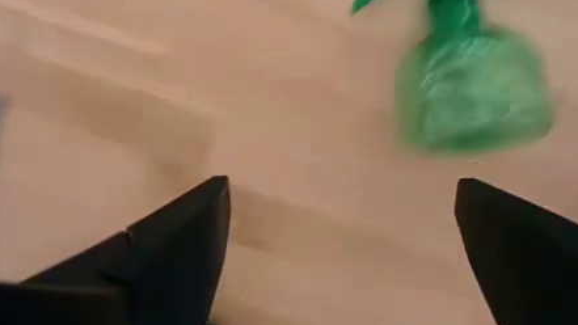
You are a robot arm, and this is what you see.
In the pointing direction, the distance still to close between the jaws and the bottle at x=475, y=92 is fourteen centimetres.
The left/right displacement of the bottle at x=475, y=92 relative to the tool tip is eight centimetres to the right.
